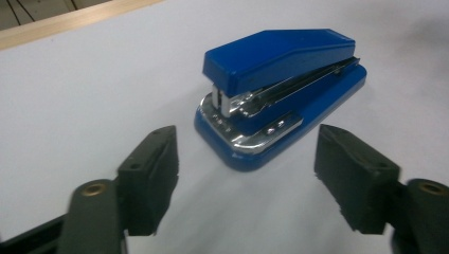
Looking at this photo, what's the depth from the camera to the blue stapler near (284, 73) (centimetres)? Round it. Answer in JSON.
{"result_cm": 12}
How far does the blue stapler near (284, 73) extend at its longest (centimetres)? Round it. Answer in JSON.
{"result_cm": 11}
